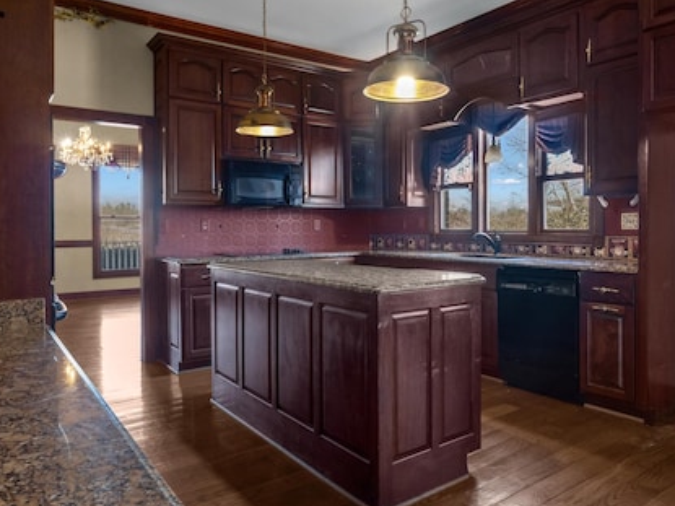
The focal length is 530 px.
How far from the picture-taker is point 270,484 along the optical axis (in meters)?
2.49

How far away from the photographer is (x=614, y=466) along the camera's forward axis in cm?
258

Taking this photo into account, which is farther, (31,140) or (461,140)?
(461,140)

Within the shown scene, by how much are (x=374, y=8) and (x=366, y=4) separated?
0.13 m

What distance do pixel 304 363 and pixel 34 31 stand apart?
1749mm

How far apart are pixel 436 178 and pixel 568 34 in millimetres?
2007

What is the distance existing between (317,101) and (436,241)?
186 cm

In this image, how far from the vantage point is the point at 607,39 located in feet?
11.2

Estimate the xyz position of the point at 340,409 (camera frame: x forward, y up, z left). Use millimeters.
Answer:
(2400, -702, -19)

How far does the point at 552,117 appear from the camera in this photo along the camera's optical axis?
418 cm

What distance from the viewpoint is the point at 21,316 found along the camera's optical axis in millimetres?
1803

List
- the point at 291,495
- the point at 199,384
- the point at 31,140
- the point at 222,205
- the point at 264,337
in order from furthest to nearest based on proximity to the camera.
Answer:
the point at 222,205
the point at 199,384
the point at 264,337
the point at 291,495
the point at 31,140

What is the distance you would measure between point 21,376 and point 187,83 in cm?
377

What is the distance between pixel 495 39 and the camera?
4200 millimetres

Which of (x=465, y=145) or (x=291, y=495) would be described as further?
(x=465, y=145)

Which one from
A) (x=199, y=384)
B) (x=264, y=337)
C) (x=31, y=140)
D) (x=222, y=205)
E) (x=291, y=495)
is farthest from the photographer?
(x=222, y=205)

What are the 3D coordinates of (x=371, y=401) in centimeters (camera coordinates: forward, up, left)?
(220, -61, -15)

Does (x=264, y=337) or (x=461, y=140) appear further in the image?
(x=461, y=140)

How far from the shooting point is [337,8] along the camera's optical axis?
4.33 metres

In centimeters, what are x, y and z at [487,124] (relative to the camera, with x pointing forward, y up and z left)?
(436, 108, -126)

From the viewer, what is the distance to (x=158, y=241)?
473 cm

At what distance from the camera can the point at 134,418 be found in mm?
3363

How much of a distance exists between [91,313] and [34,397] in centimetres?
696
